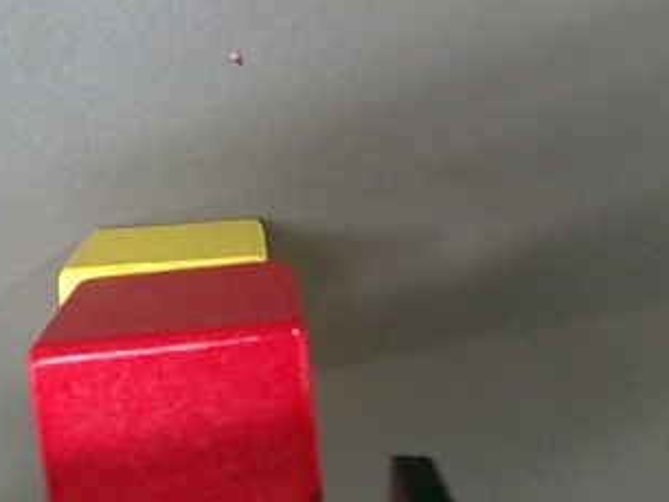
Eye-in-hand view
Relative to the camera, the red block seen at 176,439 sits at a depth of 16 cm.
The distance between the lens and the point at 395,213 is 25 cm.
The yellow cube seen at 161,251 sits 21 cm from the camera.
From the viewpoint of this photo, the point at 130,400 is 15 cm away.
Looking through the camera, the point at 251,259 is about 20 cm away.
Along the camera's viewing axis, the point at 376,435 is 26 cm out.
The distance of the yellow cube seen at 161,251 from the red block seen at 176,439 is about 6 cm.
